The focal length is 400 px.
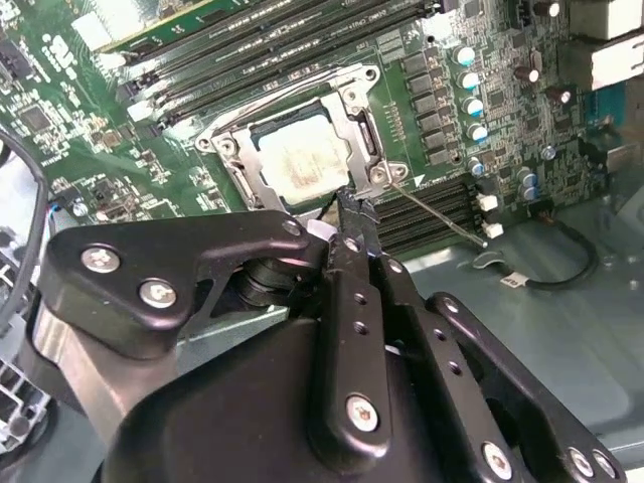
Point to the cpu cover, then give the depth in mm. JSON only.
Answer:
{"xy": [362, 119], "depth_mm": 210}

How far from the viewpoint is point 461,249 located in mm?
255

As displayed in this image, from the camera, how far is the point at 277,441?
0.059 meters

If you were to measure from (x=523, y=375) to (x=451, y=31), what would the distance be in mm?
162

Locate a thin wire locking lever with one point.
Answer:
(443, 216)

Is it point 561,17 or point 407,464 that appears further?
point 561,17

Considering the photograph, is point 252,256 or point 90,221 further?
point 90,221

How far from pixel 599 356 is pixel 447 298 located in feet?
0.341

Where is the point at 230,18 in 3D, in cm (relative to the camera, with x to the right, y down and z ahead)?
(-4.0, -10.0, 18.0)

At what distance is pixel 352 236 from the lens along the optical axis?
0.130 meters

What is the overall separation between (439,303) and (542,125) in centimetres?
15.7

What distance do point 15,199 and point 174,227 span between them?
22.0 centimetres

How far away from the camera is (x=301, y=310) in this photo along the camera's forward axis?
0.108m

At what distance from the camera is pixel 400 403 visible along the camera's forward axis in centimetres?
7.7

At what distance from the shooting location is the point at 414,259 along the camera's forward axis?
26.1 cm

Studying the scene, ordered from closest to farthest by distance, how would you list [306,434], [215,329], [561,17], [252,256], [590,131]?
[306,434]
[252,256]
[561,17]
[590,131]
[215,329]

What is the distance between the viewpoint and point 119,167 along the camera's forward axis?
22.0 cm

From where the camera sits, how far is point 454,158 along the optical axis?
22.4 cm

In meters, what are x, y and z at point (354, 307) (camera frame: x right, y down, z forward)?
(0.008, 0.015, 0.088)
